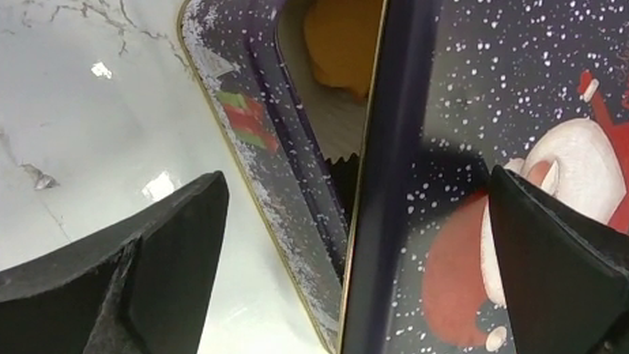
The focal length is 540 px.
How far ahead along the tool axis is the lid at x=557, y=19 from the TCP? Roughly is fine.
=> around 0.04 m
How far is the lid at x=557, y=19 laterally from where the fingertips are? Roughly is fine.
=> right: 0.06 m
